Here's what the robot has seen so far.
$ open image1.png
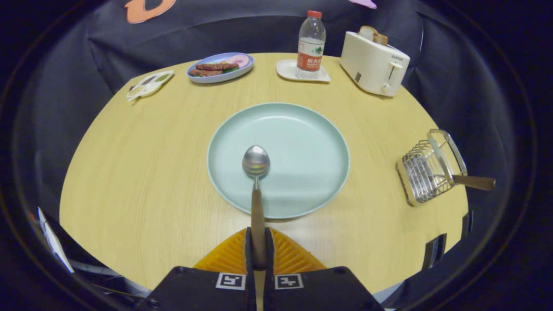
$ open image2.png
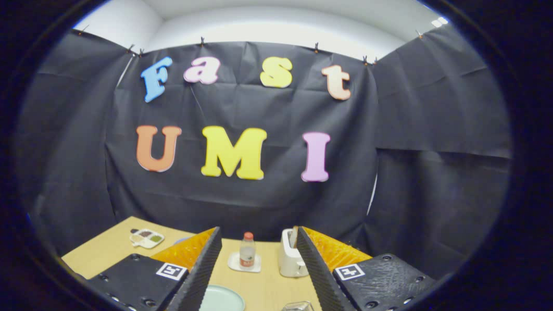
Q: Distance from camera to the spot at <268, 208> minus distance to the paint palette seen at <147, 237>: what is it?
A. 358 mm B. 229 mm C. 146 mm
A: A
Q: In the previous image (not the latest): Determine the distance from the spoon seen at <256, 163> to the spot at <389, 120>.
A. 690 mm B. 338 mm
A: B
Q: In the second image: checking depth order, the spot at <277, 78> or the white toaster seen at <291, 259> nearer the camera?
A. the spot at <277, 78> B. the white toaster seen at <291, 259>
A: B
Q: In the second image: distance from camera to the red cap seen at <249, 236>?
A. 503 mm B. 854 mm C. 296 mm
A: A
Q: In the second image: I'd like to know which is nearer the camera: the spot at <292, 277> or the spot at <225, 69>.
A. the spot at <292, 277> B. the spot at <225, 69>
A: A
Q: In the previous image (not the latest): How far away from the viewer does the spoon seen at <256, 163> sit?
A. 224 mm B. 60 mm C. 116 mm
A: A
